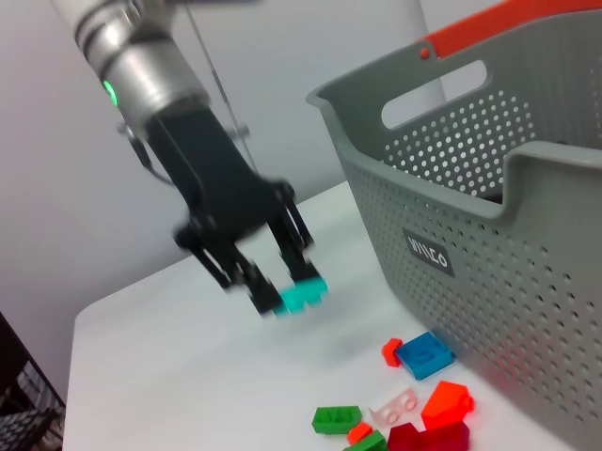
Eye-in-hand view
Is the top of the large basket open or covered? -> The top of the basket is open.
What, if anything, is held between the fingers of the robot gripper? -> A small teal piece
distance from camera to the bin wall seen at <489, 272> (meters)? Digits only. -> 0.301
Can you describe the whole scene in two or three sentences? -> A blurry robot arm with a dark gripper reaches over a white surface, with a teal piece at its fingertips. A large grey basket with small holes in its sides stands on the right, and small red, green, blue and pale pink pieces lie in front of it. The background is a plain, pale wall.
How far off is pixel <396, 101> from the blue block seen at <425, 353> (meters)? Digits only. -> 0.525
